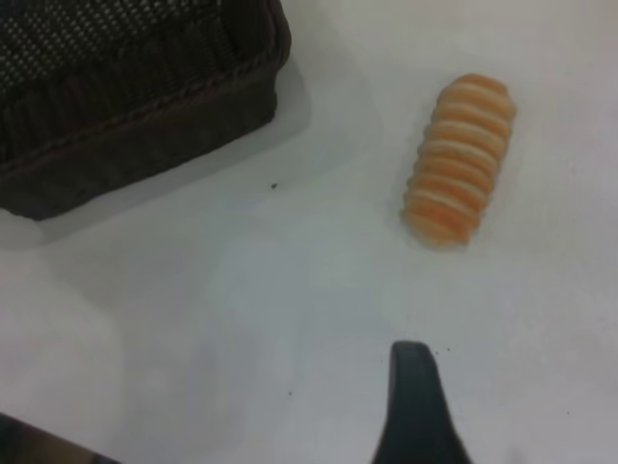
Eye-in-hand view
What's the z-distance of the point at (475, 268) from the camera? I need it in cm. 45.6 centimetres
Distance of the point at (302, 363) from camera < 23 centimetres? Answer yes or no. no
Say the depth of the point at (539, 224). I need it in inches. 18.2 inches
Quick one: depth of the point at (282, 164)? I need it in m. 0.517 metres
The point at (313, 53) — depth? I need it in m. 0.557 metres
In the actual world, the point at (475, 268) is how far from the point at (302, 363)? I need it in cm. 15.2 centimetres
